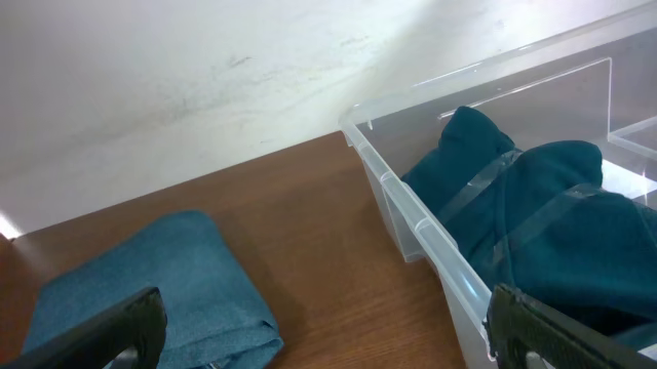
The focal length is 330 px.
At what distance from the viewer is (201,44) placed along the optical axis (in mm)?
524

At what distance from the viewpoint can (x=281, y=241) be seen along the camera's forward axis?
1.298 ft

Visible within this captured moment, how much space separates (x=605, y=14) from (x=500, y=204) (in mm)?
622

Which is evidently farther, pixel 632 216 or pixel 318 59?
pixel 318 59

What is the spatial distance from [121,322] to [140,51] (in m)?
0.559

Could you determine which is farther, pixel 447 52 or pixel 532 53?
pixel 447 52

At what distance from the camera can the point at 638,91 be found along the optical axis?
1.190 ft

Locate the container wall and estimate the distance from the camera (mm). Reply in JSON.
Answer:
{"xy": [412, 209], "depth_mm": 180}

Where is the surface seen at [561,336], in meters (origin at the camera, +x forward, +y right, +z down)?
(0.066, 0.046, 0.031)

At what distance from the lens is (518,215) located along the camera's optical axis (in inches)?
9.00

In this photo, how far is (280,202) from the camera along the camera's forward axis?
1.542 ft

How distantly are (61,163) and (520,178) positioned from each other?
0.696 metres

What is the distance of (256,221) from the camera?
447 millimetres

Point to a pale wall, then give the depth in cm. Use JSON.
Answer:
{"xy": [205, 62], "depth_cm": 53.7}

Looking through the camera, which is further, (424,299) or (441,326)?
(424,299)

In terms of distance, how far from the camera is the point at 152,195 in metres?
0.615

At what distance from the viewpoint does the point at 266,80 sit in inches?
22.28

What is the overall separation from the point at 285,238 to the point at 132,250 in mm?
166

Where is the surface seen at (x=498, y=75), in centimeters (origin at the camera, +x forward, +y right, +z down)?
(31.6, 16.1, -10.5)
